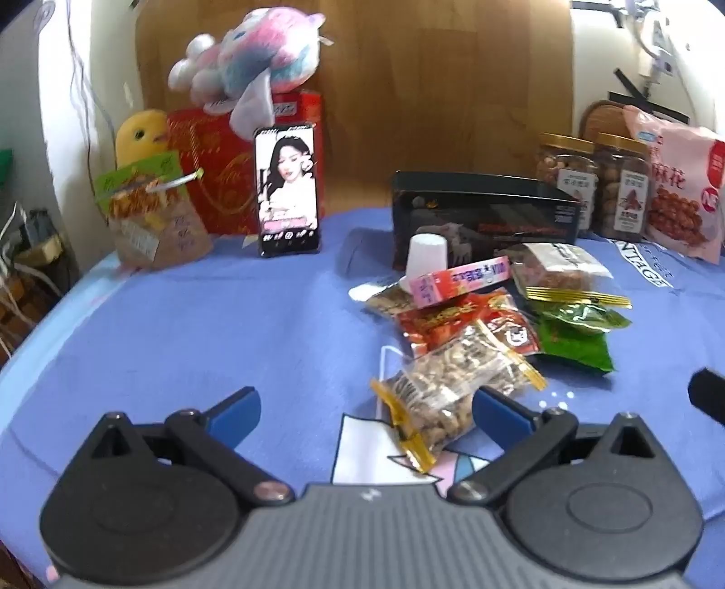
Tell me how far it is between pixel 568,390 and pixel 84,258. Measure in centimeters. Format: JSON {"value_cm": 74.7}
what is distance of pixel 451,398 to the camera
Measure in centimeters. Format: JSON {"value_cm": 17.4}
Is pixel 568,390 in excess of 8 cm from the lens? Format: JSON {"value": true}
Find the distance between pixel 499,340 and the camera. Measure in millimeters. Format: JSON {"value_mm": 215}
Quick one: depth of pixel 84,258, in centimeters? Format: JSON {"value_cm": 46.2}
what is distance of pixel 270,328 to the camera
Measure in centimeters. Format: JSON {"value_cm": 26.8}
